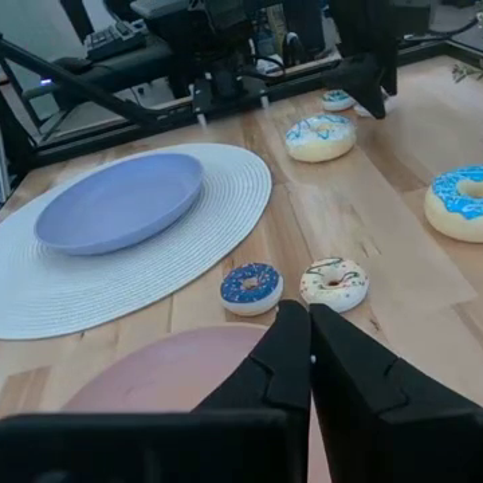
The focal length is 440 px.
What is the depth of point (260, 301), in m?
0.313
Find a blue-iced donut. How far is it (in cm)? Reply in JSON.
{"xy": [251, 290], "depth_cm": 32.4}
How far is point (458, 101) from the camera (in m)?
0.550
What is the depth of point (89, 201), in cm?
53.1
